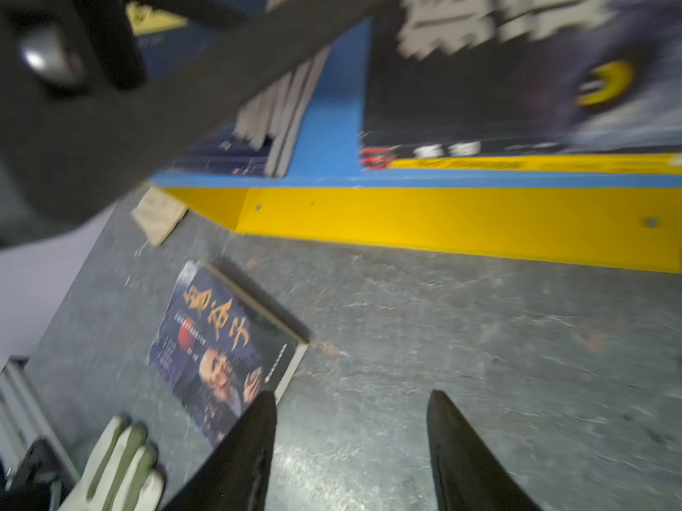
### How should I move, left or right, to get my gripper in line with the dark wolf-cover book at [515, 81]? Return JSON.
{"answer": "right"}

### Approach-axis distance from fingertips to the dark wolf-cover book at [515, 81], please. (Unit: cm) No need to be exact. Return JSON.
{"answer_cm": 9}

